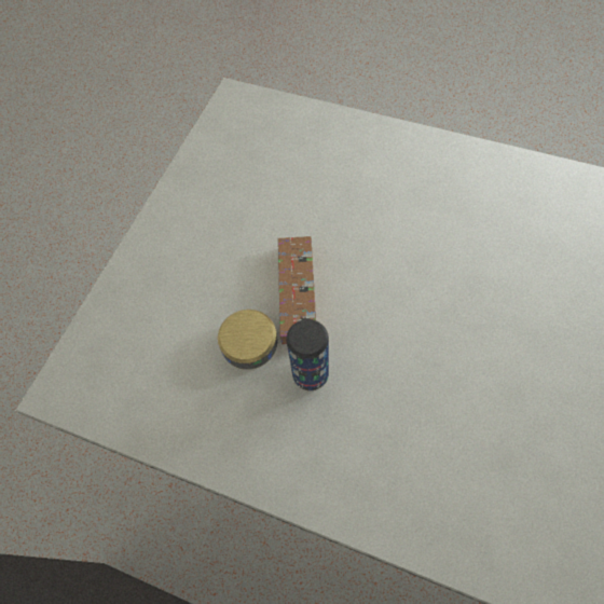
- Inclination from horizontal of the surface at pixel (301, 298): 0 degrees
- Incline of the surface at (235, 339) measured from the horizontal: 0 degrees
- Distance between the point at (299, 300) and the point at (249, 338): 4 inches
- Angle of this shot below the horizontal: 62 degrees
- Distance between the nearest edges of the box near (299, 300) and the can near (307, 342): 1 inch
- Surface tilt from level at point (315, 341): 0 degrees
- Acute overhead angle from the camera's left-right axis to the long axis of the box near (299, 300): 88 degrees
